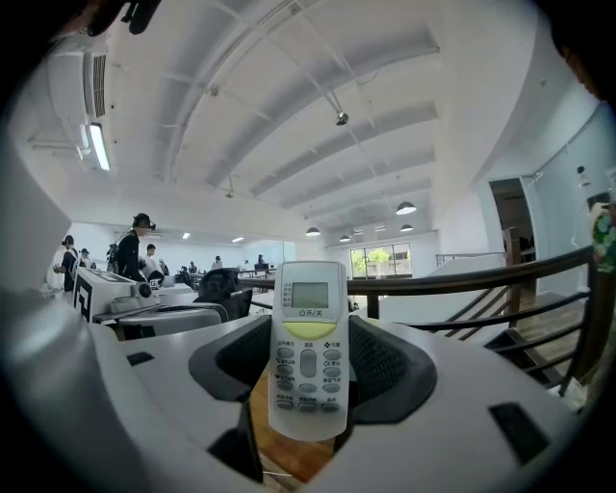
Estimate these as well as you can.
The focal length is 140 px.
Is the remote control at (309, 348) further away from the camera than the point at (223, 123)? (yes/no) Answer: No.
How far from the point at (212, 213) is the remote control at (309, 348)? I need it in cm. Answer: Around 510.2 centimeters.
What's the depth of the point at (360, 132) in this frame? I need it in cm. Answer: Around 264.4 centimeters.
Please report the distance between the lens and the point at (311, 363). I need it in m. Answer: Around 0.076 meters.
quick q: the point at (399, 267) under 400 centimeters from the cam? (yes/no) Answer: No.
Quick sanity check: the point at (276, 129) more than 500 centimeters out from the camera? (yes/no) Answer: No.
